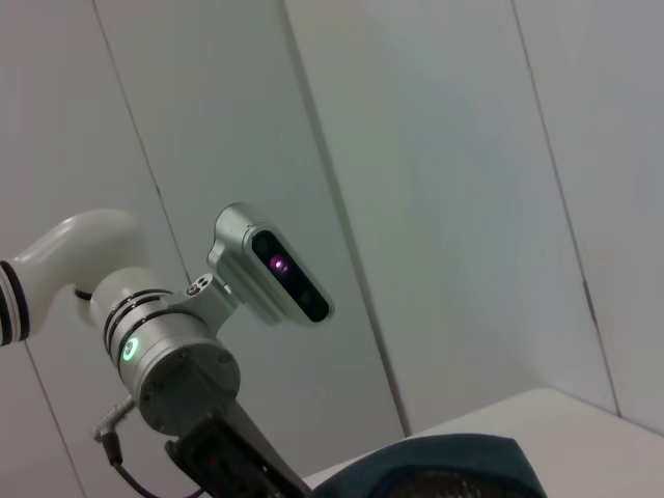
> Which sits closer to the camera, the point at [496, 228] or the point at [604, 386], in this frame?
the point at [604, 386]
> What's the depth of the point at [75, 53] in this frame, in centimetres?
123.3 cm
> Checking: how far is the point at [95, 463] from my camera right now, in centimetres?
135.8 cm
